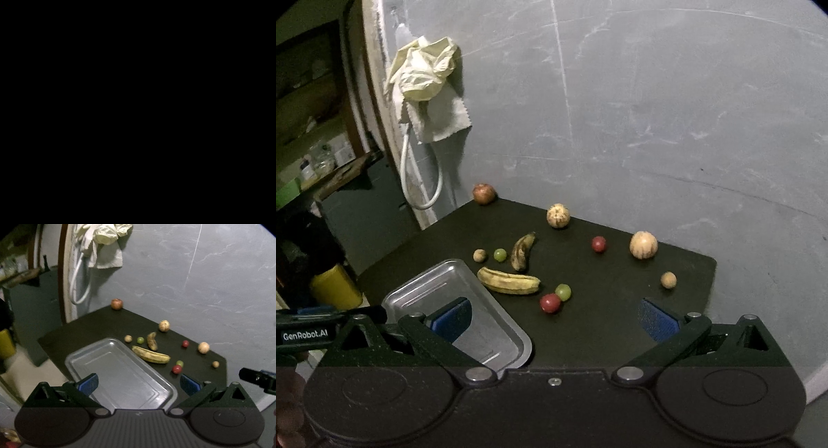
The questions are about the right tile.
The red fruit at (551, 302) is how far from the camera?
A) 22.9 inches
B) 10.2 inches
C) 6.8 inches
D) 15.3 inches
D) 15.3 inches
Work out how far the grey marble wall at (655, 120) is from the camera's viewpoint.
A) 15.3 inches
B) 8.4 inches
A) 15.3 inches
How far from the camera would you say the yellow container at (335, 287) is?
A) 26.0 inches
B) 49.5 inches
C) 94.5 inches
B) 49.5 inches
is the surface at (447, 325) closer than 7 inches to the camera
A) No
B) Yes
B) Yes
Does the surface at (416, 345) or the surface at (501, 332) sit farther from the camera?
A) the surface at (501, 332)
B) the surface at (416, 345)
A) the surface at (501, 332)
